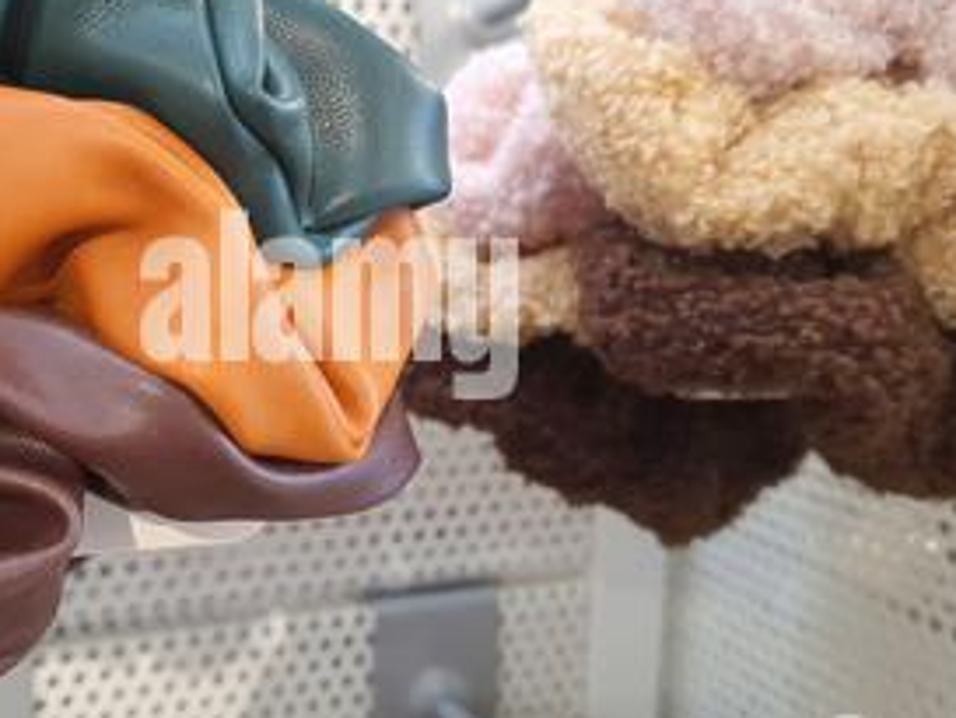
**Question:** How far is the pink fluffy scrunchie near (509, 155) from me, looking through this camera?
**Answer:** Roughly 24.0 cm.

